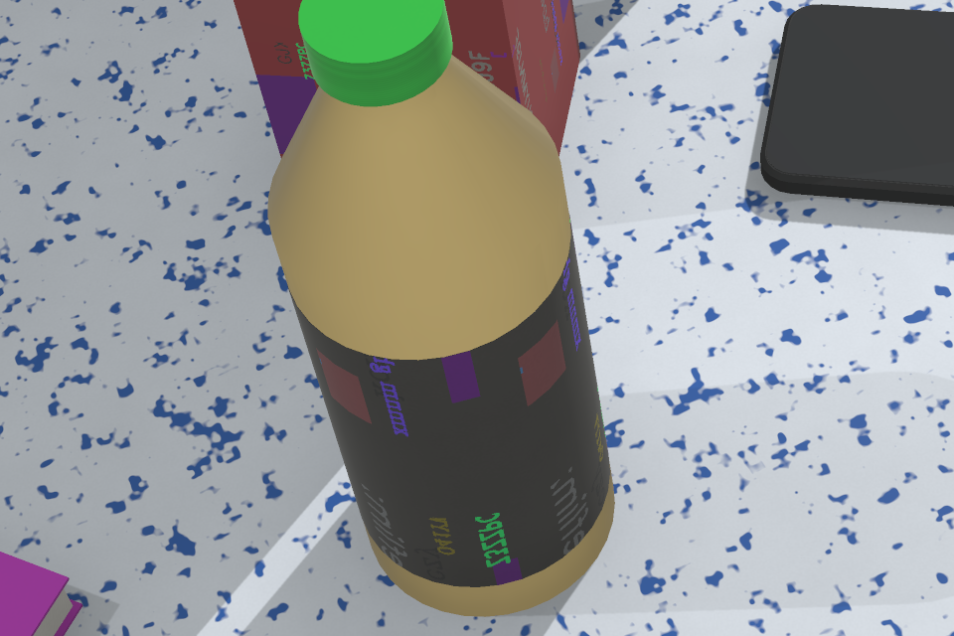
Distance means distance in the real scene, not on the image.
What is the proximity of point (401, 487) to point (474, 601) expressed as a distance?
5.2 cm

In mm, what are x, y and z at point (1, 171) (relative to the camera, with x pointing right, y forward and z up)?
(-145, 738, 45)

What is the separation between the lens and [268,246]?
2.317 ft

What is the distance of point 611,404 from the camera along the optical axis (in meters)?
0.656

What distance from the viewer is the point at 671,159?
70.6cm

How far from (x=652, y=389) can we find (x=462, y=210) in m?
0.161

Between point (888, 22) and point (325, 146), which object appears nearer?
point (325, 146)

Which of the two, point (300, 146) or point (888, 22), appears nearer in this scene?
point (300, 146)

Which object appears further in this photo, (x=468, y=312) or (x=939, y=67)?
(x=939, y=67)

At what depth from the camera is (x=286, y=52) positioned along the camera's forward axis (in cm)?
65.2

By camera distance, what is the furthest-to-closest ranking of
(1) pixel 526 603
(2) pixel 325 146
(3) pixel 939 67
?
(3) pixel 939 67 → (1) pixel 526 603 → (2) pixel 325 146

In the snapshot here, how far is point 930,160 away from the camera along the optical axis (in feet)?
2.237

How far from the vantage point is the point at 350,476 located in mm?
604

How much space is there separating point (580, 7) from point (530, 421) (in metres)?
0.221

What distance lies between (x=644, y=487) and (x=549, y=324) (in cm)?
10.7

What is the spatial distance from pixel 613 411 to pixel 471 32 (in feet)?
0.359

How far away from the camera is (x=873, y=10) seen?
71.9 cm

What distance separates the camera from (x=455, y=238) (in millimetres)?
512

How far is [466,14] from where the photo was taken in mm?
627

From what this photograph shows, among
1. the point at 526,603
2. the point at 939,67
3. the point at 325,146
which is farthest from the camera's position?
the point at 939,67

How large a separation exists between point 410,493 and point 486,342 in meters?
0.062

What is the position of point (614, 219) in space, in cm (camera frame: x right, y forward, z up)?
(4.0, 69.5, 2.8)

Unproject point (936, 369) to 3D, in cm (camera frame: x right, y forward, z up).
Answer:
(12.3, 64.9, -1.4)
